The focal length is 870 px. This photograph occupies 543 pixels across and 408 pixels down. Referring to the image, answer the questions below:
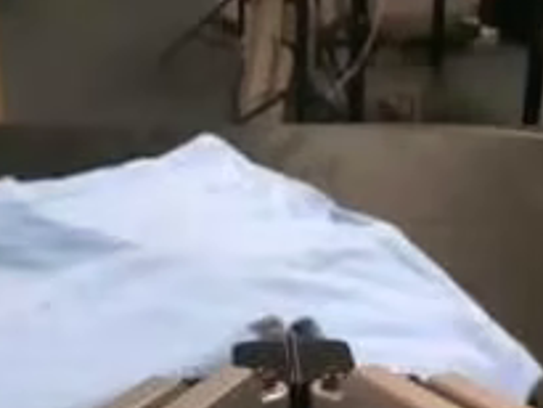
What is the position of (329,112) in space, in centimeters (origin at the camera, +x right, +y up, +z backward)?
(17.1, 27.4, -257.5)

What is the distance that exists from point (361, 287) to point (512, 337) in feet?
0.224

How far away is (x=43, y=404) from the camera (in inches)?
12.98

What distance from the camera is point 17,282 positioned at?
413 mm

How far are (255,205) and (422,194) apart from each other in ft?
0.334

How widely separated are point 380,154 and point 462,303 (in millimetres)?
198

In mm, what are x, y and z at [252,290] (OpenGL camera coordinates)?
(-9, -38, -399)

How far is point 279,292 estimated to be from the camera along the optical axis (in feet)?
1.306

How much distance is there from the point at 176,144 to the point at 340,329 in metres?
0.250

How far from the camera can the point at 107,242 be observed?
43.3 cm

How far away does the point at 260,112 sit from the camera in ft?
8.887

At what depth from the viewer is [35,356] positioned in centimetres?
36.0

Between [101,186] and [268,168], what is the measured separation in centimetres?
10.8

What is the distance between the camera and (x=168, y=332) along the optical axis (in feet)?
1.229

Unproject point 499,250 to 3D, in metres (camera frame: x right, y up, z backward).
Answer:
(0.116, -0.023, -0.451)

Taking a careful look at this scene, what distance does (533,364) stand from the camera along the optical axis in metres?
0.346

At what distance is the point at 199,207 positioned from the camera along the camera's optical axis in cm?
47.8
